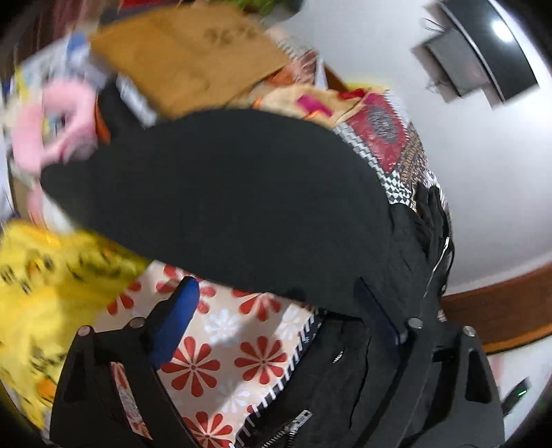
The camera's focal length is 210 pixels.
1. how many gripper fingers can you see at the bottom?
there are two.
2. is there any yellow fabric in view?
yes, there is
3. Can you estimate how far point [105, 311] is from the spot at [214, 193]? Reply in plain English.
The spot at [214, 193] and point [105, 311] are 5.0 inches apart.
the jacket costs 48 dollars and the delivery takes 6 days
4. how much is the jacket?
the jacket costs 48 dollars.
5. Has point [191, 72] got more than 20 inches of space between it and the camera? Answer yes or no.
No
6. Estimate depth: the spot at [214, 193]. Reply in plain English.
The estimated depth of the spot at [214, 193] from the camera is 6.6 inches.
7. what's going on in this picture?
a gripper is reaching over a messy pile of fabrics and clothes, with a large black piece of cloth in the middle and a wall behind.
